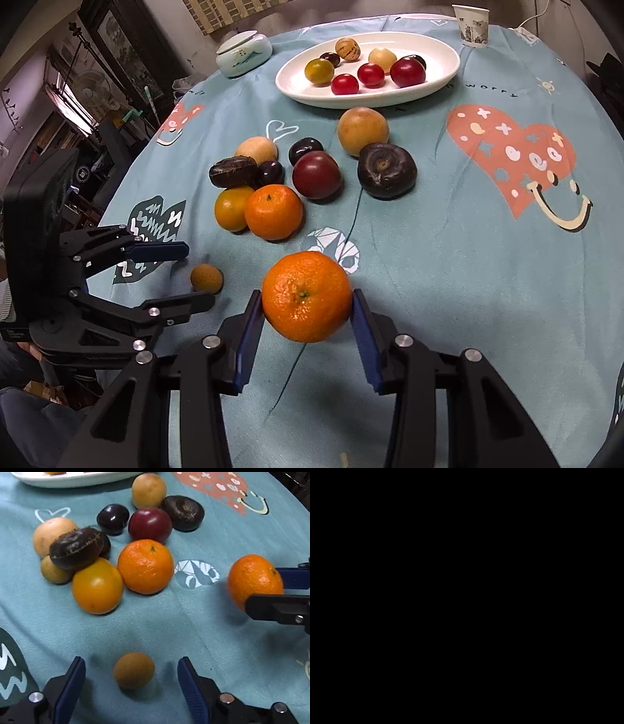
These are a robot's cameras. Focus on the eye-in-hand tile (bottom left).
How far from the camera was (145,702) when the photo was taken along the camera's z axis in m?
0.122

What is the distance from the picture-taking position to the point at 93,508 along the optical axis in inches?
7.75

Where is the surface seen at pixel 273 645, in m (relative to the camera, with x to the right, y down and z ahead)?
(0.118, 0.043, 0.161)

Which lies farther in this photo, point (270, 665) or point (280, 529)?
point (280, 529)

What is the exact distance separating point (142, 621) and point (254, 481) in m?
0.373

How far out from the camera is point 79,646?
5.17 inches

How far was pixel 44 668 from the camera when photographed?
118 millimetres

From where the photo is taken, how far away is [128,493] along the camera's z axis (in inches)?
8.58

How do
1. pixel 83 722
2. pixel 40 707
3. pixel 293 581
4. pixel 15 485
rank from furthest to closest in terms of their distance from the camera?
pixel 15 485 → pixel 293 581 → pixel 83 722 → pixel 40 707

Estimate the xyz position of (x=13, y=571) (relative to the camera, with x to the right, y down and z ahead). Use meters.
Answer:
(-0.132, -0.027, 0.148)

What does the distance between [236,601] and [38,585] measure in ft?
0.527

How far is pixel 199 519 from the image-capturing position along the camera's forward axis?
0.197m

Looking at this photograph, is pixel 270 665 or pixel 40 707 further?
pixel 270 665

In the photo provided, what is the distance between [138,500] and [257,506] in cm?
21.3

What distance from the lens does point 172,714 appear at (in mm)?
121

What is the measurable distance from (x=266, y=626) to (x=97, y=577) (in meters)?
0.161

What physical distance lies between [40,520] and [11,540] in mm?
40

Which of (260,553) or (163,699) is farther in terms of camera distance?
(260,553)

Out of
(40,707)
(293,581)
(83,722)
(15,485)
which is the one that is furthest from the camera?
(15,485)

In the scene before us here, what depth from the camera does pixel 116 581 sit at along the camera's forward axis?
0.437 ft

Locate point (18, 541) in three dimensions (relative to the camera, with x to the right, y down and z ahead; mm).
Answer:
(-142, -63, 163)

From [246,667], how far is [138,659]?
9.6 centimetres

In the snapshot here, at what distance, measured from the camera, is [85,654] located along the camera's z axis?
0.425 feet
